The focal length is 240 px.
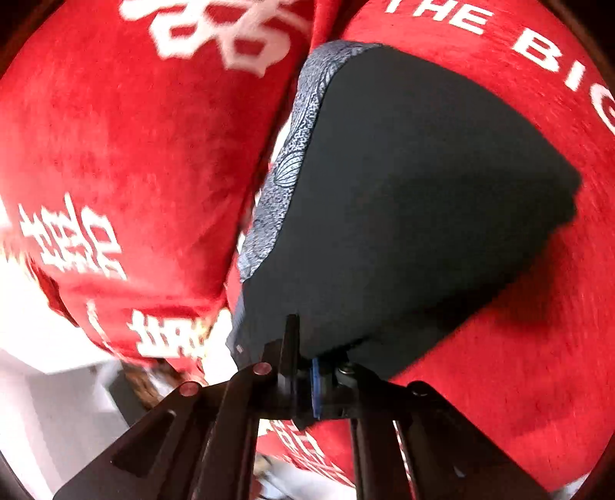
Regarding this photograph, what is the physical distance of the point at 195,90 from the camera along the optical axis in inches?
6.21

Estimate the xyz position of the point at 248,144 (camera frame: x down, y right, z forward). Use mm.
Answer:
(-134, -61, 242)

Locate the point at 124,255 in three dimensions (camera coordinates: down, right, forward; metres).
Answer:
(-0.009, -0.302, 0.320)

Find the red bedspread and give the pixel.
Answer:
(519,308)

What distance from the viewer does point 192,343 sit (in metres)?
0.722

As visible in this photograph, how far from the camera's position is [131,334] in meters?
0.606

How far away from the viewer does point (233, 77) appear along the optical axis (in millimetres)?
160

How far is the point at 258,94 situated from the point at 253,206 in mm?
187

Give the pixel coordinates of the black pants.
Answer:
(404, 200)

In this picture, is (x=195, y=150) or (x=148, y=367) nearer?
(x=195, y=150)

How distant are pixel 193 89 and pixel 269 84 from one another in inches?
2.98

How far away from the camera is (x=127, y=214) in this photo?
0.254 metres

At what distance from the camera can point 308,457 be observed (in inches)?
12.34

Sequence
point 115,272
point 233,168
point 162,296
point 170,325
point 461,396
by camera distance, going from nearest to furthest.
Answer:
1. point 461,396
2. point 233,168
3. point 115,272
4. point 162,296
5. point 170,325

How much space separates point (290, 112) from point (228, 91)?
0.085 meters

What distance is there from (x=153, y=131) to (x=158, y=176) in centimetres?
5.8

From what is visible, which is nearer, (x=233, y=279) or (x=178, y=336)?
(x=233, y=279)

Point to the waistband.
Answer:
(285, 173)

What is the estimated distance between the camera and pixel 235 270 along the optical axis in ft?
1.454
